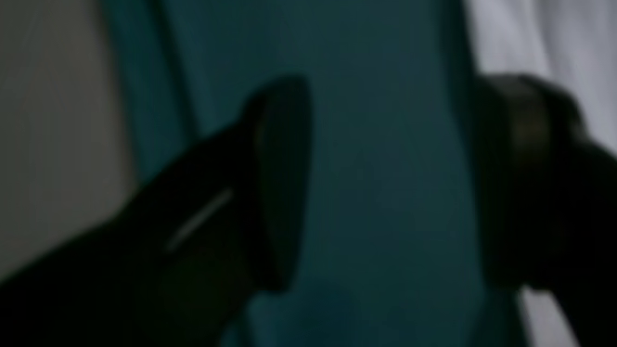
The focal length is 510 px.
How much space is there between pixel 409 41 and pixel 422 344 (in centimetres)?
12.7

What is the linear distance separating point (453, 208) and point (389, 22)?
0.264 ft

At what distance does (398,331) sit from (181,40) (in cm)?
14.6

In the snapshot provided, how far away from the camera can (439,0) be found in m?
0.196

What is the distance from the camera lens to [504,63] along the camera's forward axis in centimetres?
19.1

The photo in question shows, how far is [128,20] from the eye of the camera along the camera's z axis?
0.207 metres

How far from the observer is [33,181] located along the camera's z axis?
215 mm

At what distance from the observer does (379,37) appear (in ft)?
0.655

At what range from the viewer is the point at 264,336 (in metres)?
0.214

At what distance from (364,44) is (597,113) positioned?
0.338ft

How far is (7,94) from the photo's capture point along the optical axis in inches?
8.38

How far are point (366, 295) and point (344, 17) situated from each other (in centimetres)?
11.4

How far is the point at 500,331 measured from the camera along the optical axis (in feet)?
0.680

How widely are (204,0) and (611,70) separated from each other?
16.9 centimetres

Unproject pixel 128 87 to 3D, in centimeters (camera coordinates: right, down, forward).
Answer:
(-6.7, -3.3, 20.9)

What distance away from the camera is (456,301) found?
208 millimetres

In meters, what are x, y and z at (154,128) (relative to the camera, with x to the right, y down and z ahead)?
(-0.057, -0.018, 0.210)

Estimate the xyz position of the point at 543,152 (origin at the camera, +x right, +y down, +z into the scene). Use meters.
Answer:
(0.038, -0.003, 0.076)
